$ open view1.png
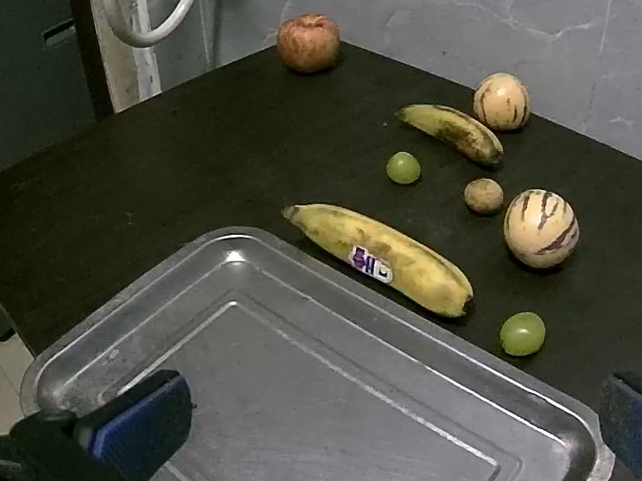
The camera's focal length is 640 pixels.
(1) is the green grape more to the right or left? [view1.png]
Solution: Right
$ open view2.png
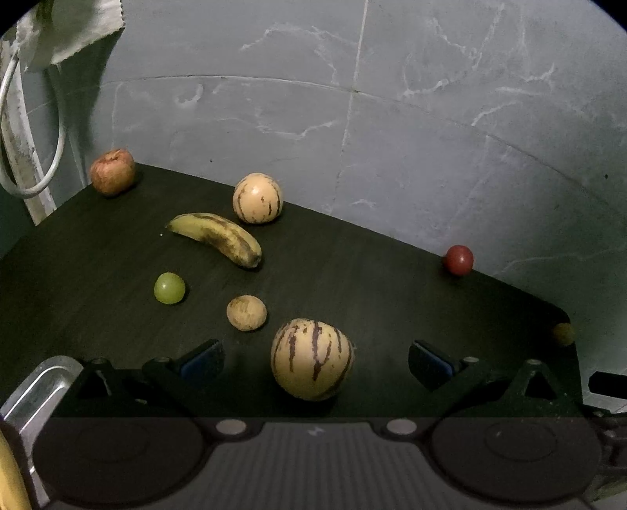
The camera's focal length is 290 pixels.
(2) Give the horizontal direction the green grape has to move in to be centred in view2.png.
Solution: Right
